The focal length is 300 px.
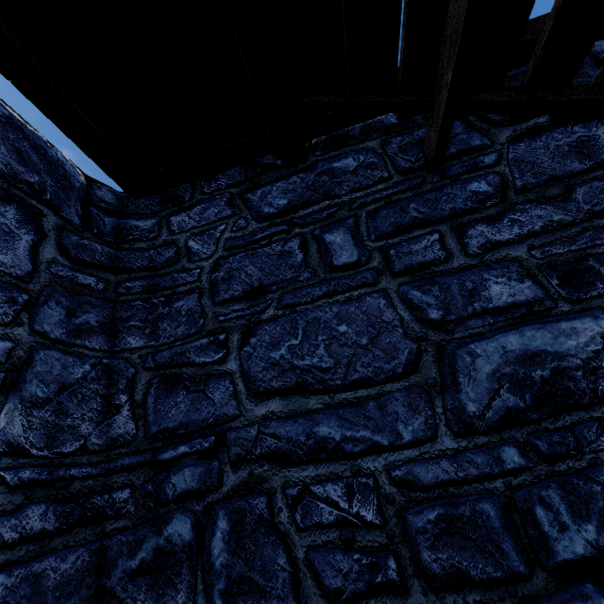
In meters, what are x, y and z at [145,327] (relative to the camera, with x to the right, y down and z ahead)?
(-1.28, 0.21, 2.47)

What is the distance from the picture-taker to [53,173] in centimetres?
242

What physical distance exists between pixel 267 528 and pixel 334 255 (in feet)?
6.11

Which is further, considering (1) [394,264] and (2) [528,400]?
(1) [394,264]

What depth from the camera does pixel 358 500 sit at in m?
1.74

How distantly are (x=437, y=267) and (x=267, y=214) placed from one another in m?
1.48

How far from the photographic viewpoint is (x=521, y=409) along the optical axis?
5.71 feet

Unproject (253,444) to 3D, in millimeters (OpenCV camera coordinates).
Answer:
(-318, 929, 1976)

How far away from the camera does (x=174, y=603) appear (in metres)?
1.74

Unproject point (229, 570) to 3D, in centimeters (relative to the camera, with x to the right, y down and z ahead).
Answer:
(-42, 155, 174)

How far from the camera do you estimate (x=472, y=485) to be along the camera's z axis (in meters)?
1.65

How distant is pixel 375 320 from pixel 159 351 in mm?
1686

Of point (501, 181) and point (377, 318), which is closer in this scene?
point (377, 318)

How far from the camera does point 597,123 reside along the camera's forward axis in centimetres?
233

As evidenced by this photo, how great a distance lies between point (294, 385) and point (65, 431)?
1474 millimetres

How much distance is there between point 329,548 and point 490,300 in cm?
179

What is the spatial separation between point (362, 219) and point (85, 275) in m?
2.27

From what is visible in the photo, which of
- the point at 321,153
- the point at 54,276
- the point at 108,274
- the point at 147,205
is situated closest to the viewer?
the point at 54,276

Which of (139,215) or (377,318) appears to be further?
(139,215)

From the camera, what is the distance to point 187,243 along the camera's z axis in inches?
108

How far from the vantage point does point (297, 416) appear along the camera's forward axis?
198cm

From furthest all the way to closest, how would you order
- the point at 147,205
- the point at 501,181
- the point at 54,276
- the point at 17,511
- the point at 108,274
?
the point at 147,205 > the point at 108,274 > the point at 501,181 > the point at 54,276 > the point at 17,511

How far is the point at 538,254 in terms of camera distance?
2.05 m
